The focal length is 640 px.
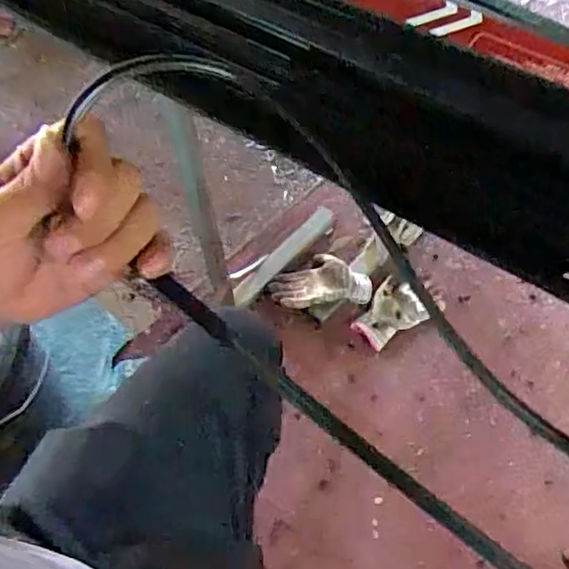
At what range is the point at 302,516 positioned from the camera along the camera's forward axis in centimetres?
111.9

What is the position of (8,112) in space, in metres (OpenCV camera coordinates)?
(-0.727, -0.455, 1.699)

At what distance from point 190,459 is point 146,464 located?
41 mm

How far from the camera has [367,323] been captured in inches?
50.87

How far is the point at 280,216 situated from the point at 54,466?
1.019 metres

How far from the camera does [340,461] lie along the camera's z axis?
113.4 cm

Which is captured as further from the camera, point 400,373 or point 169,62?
point 400,373

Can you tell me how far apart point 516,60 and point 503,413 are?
1031mm

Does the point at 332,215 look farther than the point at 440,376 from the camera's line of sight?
Yes

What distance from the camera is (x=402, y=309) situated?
1.295m

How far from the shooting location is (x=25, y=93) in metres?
1.716

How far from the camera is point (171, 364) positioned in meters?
0.679

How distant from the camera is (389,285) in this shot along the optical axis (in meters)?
1.327

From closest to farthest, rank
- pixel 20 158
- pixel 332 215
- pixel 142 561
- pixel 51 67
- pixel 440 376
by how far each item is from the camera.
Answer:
pixel 20 158 → pixel 142 561 → pixel 440 376 → pixel 332 215 → pixel 51 67

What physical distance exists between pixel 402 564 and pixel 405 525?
0.058 meters

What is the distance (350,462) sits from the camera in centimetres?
112.8

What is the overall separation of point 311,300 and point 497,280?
1.260 ft

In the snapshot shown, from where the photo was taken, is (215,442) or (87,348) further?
(87,348)

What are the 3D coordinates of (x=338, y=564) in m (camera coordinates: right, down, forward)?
(0.088, 0.458, 1.075)

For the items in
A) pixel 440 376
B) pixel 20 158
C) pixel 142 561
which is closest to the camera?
pixel 20 158

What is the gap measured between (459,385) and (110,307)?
0.754 metres

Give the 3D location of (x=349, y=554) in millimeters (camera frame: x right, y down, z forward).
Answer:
(108, 443, 1078)

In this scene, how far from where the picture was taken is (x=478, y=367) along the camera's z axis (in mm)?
329
